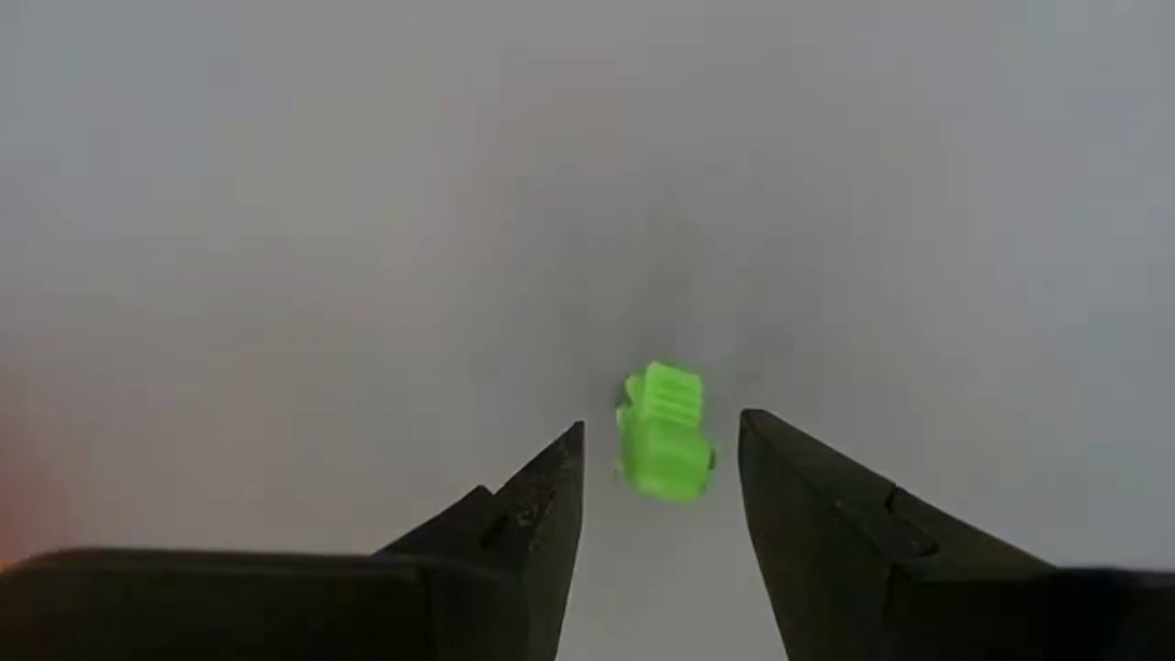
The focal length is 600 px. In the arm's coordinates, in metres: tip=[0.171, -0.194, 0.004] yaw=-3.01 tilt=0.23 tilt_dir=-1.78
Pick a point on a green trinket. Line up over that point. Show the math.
Green trinket: pixel (663, 430)
Where the gripper would land: (647, 440)
Error right in the picture ≈ 0.003 m
Error up in the picture ≈ 0.003 m
Picture right, in the arm's axes = (cos(yaw), sin(yaw)) = (cos(-3.01), sin(-3.01)) = (-0.991, -0.131)
Picture up, in the arm's axes = (-sin(yaw), cos(yaw)) = (0.131, -0.991)
Move = error right · picture right + error up · picture up = 0.003 · (-0.991, -0.131) + 0.003 · (0.131, -0.991) = (-0.003, -0.003) m
Goal = tip + move = (0.171, -0.194) + (-0.003, -0.003) = (0.168, -0.197) m
Distance to move = √((-0.003)² + (-0.003)²) = 0.004 m
Lined up before the move (within 0.02 m)? 0.004 < 0.02, so yes
